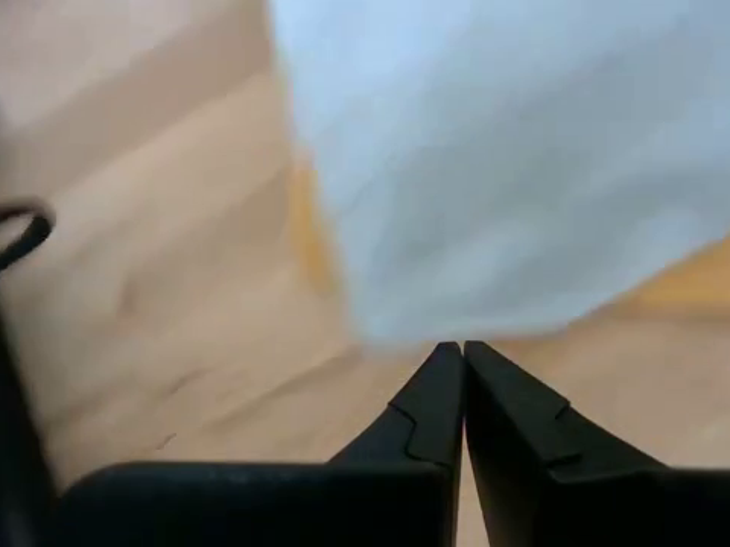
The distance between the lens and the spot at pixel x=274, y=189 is 8.5 inches.
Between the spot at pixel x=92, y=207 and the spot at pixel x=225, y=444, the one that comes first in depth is the spot at pixel x=225, y=444.
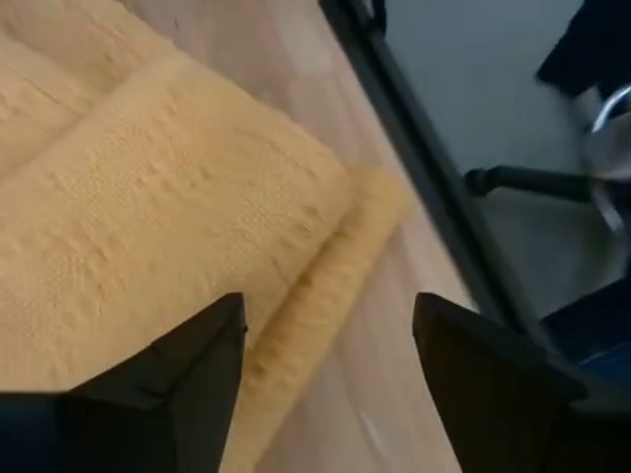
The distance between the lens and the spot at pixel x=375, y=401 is 5.6 inches.
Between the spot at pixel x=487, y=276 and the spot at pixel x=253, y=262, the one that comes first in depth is the spot at pixel x=253, y=262.
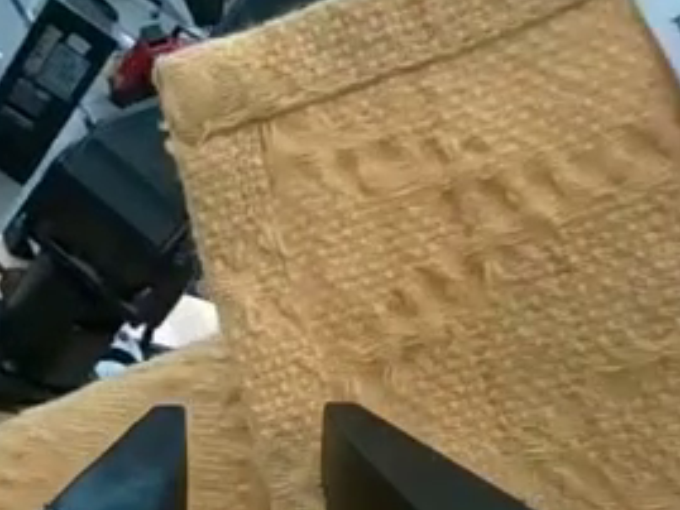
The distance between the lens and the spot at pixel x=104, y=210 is 15.1 inches.
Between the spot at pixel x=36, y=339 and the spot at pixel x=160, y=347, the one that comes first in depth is the spot at pixel x=36, y=339.
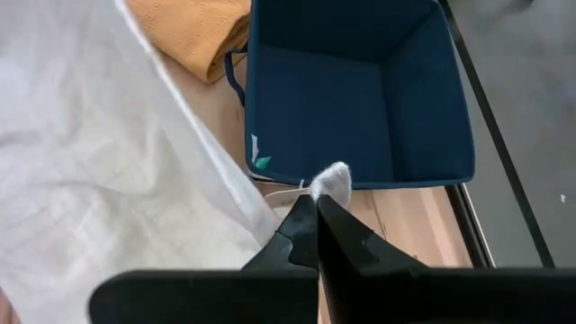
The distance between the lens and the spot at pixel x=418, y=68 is 17.4 inches.
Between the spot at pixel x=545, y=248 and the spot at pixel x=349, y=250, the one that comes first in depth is the spot at pixel x=349, y=250.
